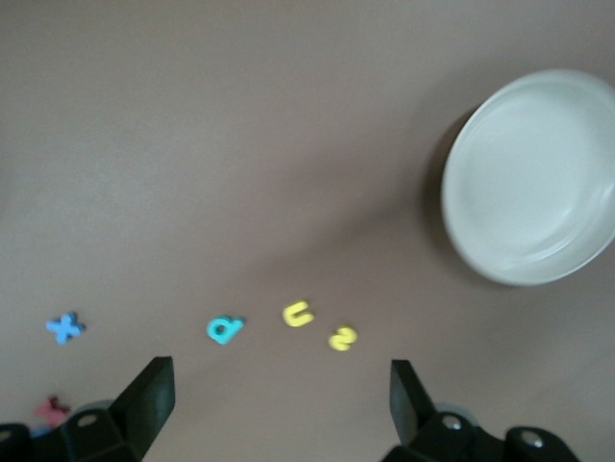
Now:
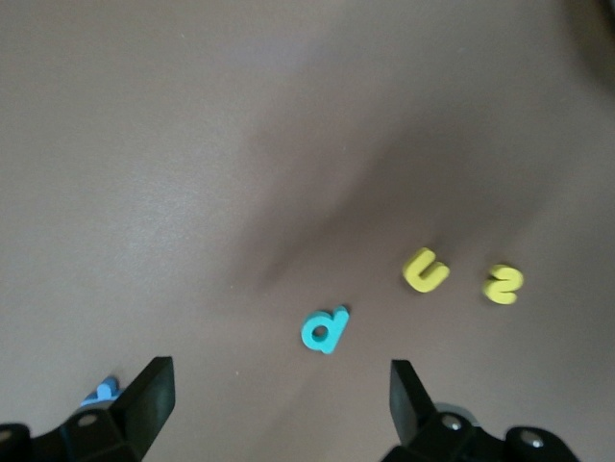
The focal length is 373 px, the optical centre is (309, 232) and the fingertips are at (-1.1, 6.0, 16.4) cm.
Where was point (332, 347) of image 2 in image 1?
[226, 341]
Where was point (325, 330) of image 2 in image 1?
[224, 329]
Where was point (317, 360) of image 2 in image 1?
[214, 346]
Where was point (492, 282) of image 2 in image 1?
[337, 334]
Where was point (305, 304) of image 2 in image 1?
[215, 308]
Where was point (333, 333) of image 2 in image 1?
[229, 332]
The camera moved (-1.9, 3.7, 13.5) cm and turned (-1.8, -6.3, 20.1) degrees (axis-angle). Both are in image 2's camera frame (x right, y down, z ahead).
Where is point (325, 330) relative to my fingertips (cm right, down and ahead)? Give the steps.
Match in image 1: (224, 329)
Lens distortion: small
Without the rotation = (224, 329) rotated by (1.8, 6.3, -20.1) degrees = (301, 331)
Parallax in x = 301 - 325 = -24 px
Pixels from centre = 301 - 309 = -8 px
Depth = (focal length * move right - pixels from centre * move ahead) / parallax = (373 * (-1.9) - (-8) * 13.5) / (-24) = (-708.7 - (-108)) / (-24) = -600.7 / (-24) = 25.0 cm
Right of the camera = (x - centre x) * depth / focal length = (325 - 309) * 25.0 / 373 = 1.1 cm
Down from the camera = (y - centre y) * depth / focal length = (330 - 232) * 25.0 / 373 = 6.6 cm
Offset = (right, down, depth) - fingertips = (1.1, 6.6, 25.0) - (-1.1, 6.0, 16.4) = (2.2, 0.6, 8.6) cm
Would the fingertips close on that exact spot? no
